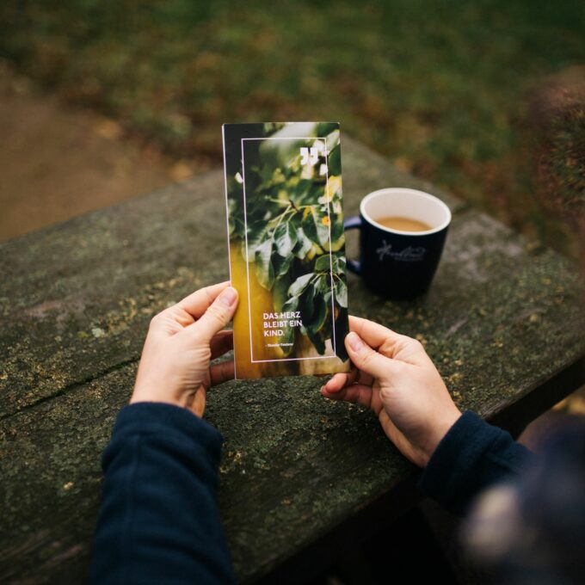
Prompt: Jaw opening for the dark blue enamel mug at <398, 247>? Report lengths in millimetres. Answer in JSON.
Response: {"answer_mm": 95}

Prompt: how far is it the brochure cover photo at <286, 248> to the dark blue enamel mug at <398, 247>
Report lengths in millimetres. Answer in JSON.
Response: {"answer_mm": 130}

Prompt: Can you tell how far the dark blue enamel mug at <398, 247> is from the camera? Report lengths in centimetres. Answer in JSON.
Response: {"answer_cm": 75.6}

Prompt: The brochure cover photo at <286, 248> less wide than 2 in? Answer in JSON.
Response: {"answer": false}

